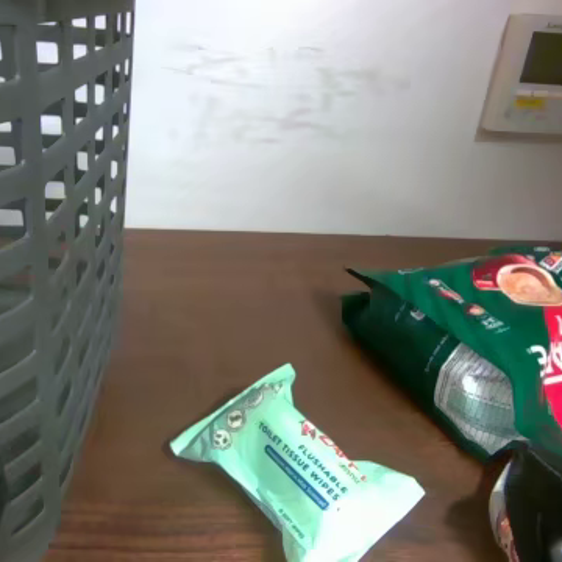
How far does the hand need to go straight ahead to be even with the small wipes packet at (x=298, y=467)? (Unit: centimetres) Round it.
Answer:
~13 centimetres.
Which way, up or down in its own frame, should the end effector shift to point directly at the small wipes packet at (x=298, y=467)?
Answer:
Down.
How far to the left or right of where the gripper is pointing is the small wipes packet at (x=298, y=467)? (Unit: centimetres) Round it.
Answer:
Right by 2 centimetres.
